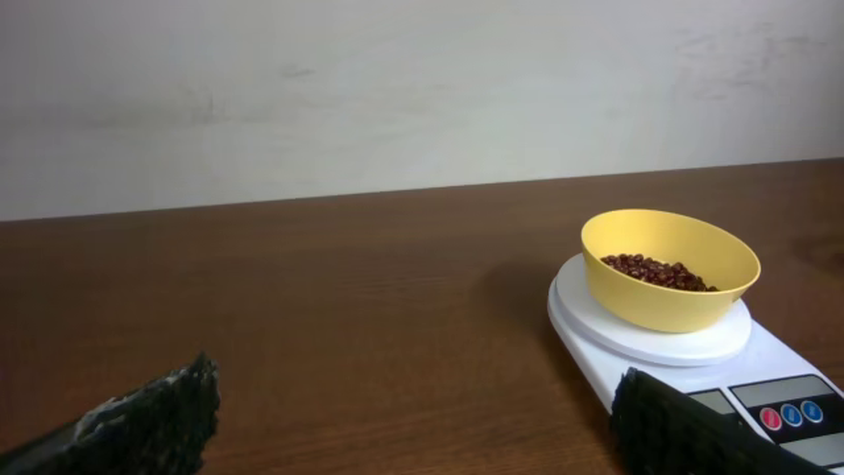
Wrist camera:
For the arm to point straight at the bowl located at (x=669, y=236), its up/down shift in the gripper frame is 0.087 m down.
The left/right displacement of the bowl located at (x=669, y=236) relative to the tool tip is 0.212 m to the right.
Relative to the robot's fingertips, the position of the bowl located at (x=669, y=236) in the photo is higher.
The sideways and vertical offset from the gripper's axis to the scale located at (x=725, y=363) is 0.213 m to the right and 0.137 m down.
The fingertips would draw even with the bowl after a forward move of 0.259 m.
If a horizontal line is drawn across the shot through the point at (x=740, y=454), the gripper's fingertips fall above it.
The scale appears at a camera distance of 0.297 m.
